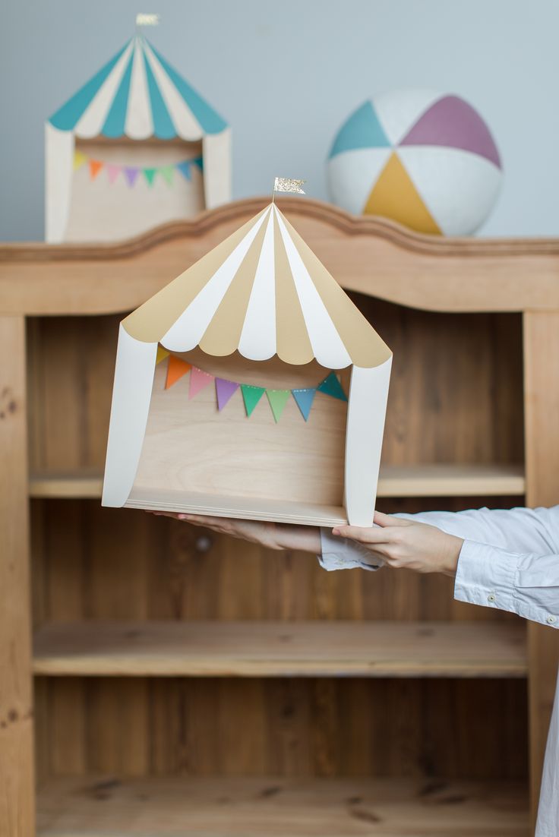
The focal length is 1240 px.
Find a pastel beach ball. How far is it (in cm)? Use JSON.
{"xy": [416, 162], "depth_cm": 202.0}
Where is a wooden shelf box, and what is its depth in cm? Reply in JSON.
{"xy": [261, 352], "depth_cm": 161.7}
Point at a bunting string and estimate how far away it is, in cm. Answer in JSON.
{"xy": [247, 389], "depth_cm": 180.3}
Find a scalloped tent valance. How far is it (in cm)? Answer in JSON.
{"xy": [260, 304], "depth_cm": 161.8}
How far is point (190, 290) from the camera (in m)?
1.625
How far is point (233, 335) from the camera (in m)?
1.612
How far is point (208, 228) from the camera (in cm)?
202.1
